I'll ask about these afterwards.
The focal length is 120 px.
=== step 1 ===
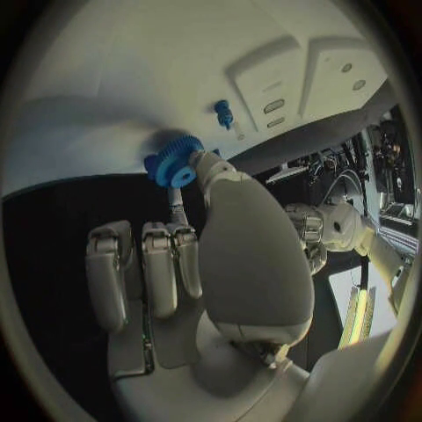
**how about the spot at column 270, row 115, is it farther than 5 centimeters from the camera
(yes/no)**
yes

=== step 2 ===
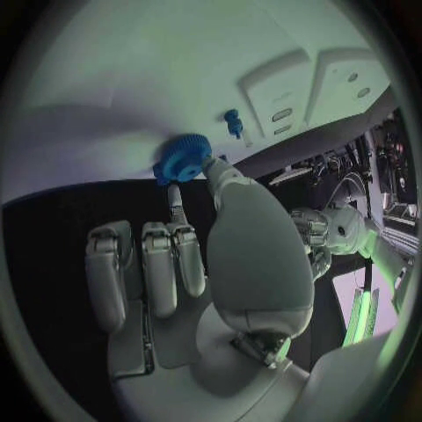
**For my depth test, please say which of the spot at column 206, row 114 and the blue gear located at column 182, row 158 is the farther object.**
the blue gear located at column 182, row 158

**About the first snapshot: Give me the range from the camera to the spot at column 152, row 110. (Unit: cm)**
roughly 7 centimeters

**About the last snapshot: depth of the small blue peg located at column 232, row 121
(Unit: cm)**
roughly 10 centimeters

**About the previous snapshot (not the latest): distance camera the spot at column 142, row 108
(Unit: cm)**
roughly 7 centimeters

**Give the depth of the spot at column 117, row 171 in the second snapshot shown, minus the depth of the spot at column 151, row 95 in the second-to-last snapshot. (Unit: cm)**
5 centimeters

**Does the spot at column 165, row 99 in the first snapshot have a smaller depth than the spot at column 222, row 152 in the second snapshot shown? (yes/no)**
yes

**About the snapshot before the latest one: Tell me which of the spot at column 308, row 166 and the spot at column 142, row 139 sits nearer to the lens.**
the spot at column 142, row 139

